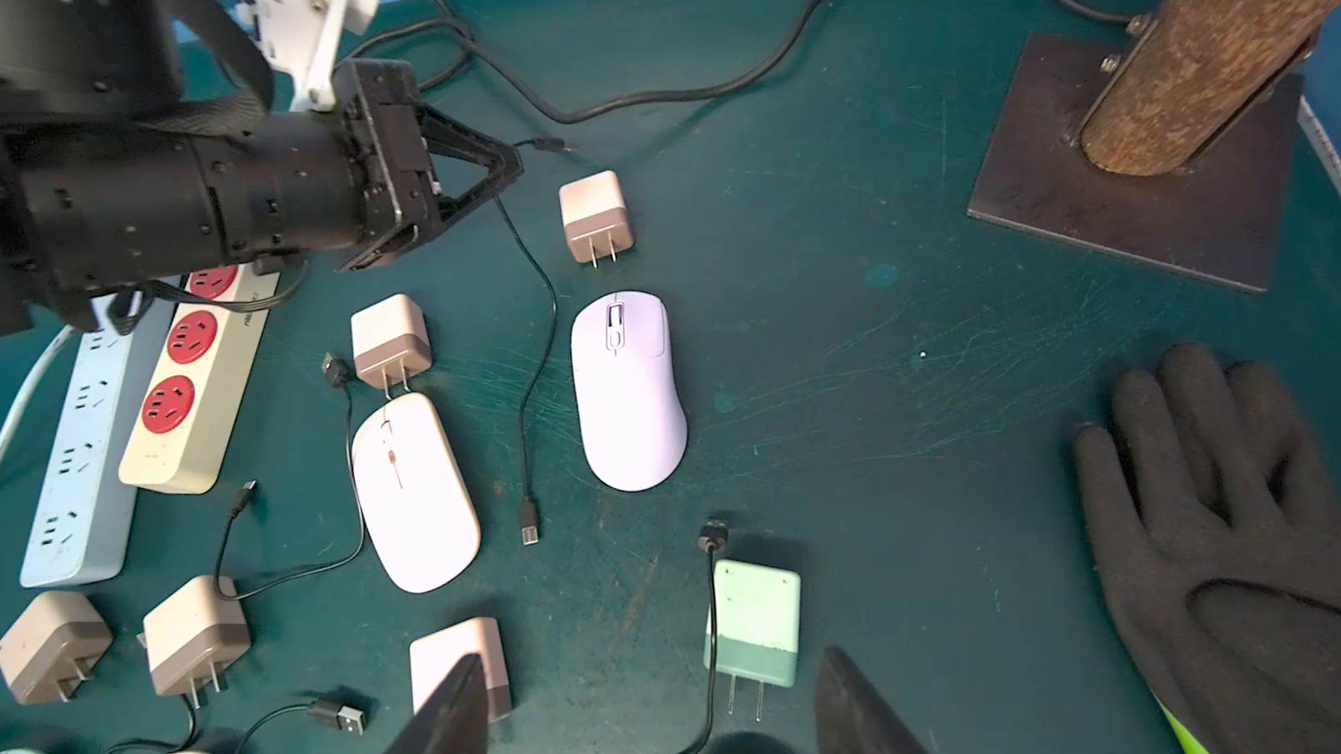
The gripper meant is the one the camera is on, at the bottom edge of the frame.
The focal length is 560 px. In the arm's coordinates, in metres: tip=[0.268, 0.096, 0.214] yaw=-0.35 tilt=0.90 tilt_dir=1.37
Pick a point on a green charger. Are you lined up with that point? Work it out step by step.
Green charger: at (752, 625)
Spot straight below the gripper: (711, 673)
Gap right in the image ≈ 0.019 m
Gap up in the image ≈ 0.019 m
Image right, in the arm's axes = (cos(yaw), sin(yaw)) = (cos(-0.35), sin(-0.35)) = (0.939, -0.343)
Image up, in the arm's axes = (-sin(yaw), cos(yaw)) = (0.343, 0.939)
Move = gap right * image right + gap up * image up = 0.019 * (0.939, -0.343) + 0.019 * (0.343, 0.939) = (0.024, 0.011) m
Goal = tip + move = (0.268, 0.096) + (0.024, 0.011) = (0.292, 0.107) m
Distance to move = sqrt(0.024^2 + 0.011^2) = 0.026 m
Lined up (within 0.02 m)? 0.026 >= 0.02, so no
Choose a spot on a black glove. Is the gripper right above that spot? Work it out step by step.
Black glove: at (1255, 565)
Spot straight below the gripper: (711, 673)
Gap right in the image ≈ 0.232 m
Gap up in the image ≈ 0.040 m
Image right, in the arm's axes = (cos(yaw), sin(yaw)) = (cos(-0.35), sin(-0.35)) = (0.939, -0.343)
Image up, in the arm's axes = (-sin(yaw), cos(yaw)) = (0.343, 0.939)
Move = gap right * image right + gap up * image up = 0.232 * (0.939, -0.343) + 0.040 * (0.343, 0.939) = (0.232, -0.042) m
Goal = tip + move = (0.268, 0.096) + (0.232, -0.042) = (0.500, 0.054) m
Distance to move = sqrt(0.232^2 + (-0.042)^2) = 0.236 m
Lined up (within 0.02 m)? 0.236 >= 0.02, so no
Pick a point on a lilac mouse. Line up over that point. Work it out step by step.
Lilac mouse: at (628, 393)
Spot straight below the gripper: (711, 673)
Gap right in the image ≈ -0.040 m
Gap up in the image ≈ 0.129 m
Image right, in the arm's axes = (cos(yaw), sin(yaw)) = (cos(-0.35), sin(-0.35)) = (0.939, -0.343)
Image up, in the arm's axes = (-sin(yaw), cos(yaw)) = (0.343, 0.939)
Move = gap right * image right + gap up * image up = -0.040 * (0.939, -0.343) + 0.129 * (0.343, 0.939) = (0.007, 0.135) m
Goal = tip + move = (0.268, 0.096) + (0.007, 0.135) = (0.275, 0.231) m
Distance to move = sqrt(0.007^2 + 0.135^2) = 0.135 m
Lined up before moving (within 0.02 m)? 0.135 >= 0.02, so no
